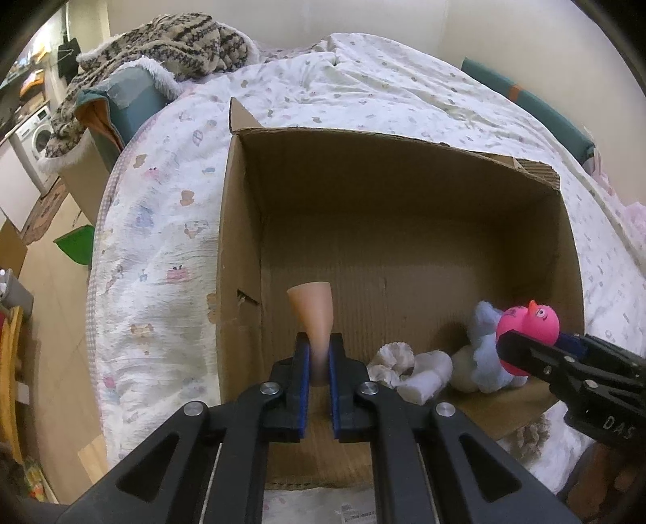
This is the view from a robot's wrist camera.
> Please report the distance between the lens and the cardboard box located at (241, 225). Measure in inches. Round it. Tell me briefly.
The camera is 5 inches from the cardboard box located at (241, 225).
> What's the as-the-crow-flies distance from the spot at pixel (227, 195) to the peach cone-shaped toy located at (310, 310)? Measure in inches. Round it. Tell me briefly.
It's about 3 inches.
> camera to the peach cone-shaped toy located at (310, 310) distance pls
Measure in inches. Round it. Tell me briefly.
About 5 inches from the camera.
> Next: the spot at pixel (198, 76) or the spot at pixel (227, 195), which is closer to the camera? Tell me briefly.
I'd say the spot at pixel (227, 195).
> Depth reading at the spot at pixel (168, 429)? Measure in inches. Round it. Tell me briefly.
I'd estimate 2 inches.
> In three-dimensional space, how far apart are the cardboard box located at (241, 225) and the spot at pixel (198, 76)? Measure in inches. Round it. Tell me briefly.
My estimate is 25 inches.
